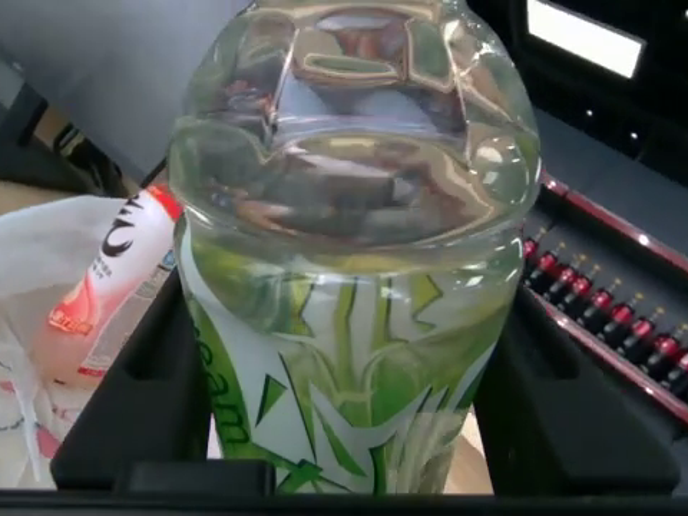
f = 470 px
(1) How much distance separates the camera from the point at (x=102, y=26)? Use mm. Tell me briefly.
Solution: The point at (x=102, y=26) appears at a camera distance of 622mm.
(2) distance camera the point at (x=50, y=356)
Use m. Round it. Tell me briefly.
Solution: From the viewpoint of this photo, the point at (x=50, y=356) is 0.34m away.
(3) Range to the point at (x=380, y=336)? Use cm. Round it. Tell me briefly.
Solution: The point at (x=380, y=336) is at a depth of 7cm.
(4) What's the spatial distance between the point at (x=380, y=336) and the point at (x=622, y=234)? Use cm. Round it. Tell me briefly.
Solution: The 3D distance between the point at (x=380, y=336) and the point at (x=622, y=234) comes to 194cm.
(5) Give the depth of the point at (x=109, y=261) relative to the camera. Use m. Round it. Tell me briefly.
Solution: The camera is separated from the point at (x=109, y=261) by 0.33m.
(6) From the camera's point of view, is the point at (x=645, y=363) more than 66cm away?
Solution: Yes
